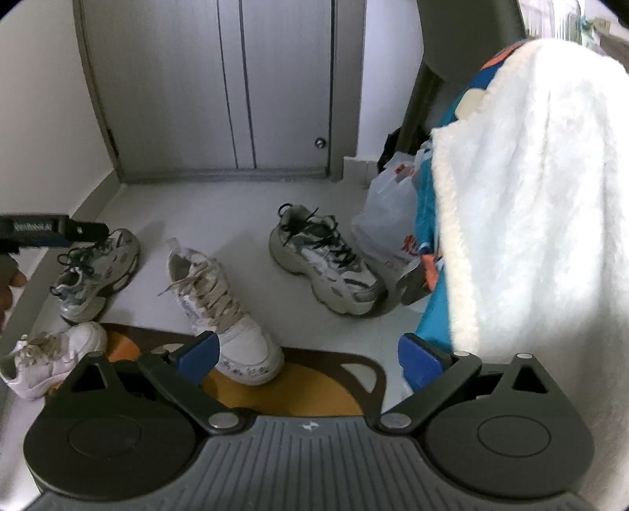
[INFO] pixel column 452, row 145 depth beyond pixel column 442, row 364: 0.096 m.
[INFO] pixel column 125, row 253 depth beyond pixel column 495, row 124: 0.416 m.
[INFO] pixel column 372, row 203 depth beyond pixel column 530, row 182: 0.414 m.
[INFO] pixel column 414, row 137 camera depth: 0.597 m.
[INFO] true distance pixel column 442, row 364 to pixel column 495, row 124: 0.146 m.
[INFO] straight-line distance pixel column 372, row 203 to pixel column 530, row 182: 0.421 m.
